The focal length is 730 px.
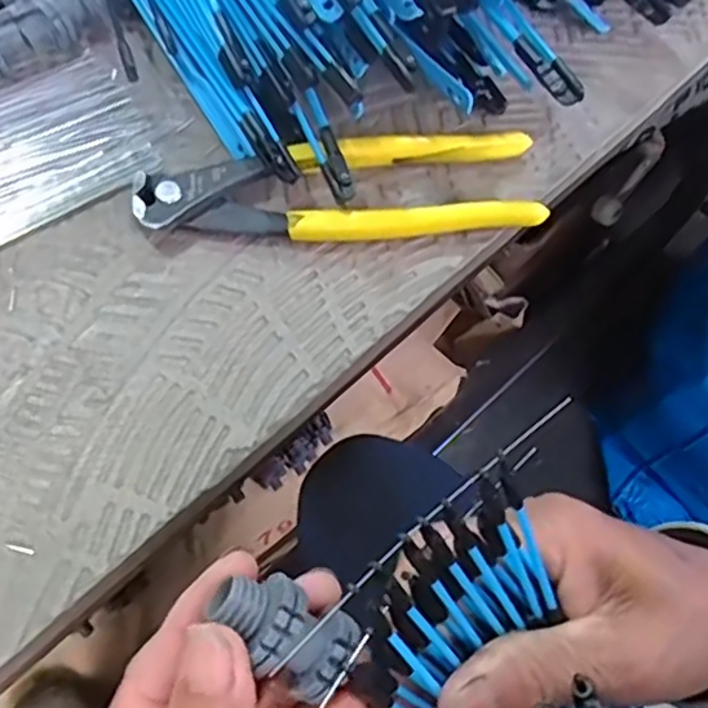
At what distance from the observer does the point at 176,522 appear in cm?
26.0

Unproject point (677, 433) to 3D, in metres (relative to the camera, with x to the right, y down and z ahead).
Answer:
(0.395, 0.097, 0.892)

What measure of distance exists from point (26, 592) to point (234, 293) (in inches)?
5.19

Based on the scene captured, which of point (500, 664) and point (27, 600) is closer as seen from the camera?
point (500, 664)

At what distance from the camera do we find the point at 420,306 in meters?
0.297

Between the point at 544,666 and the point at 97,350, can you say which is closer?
the point at 544,666

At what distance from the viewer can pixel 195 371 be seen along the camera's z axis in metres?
0.282

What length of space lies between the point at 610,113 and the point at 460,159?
7.7 centimetres

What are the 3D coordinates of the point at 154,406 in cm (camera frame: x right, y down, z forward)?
(-7.6, 2.0, 27.6)

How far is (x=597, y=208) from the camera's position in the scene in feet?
2.967

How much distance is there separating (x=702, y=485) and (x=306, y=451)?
0.508m

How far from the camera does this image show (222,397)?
279mm

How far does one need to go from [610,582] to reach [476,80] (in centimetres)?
22.2

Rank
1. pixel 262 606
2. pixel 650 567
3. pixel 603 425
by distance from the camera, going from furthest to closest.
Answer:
pixel 603 425
pixel 650 567
pixel 262 606

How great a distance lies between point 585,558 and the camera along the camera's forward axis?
21.5 centimetres

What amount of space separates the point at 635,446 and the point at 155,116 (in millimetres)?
856

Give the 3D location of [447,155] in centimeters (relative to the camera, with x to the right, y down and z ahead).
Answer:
(4.0, -8.6, 31.6)

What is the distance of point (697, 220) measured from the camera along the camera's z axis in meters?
1.156

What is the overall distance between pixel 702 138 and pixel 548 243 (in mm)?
307

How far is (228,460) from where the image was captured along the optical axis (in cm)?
27.0

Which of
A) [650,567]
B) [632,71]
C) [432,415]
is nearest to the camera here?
[650,567]

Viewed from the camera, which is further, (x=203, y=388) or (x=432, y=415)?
(x=432, y=415)

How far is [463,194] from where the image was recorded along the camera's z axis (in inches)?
12.49
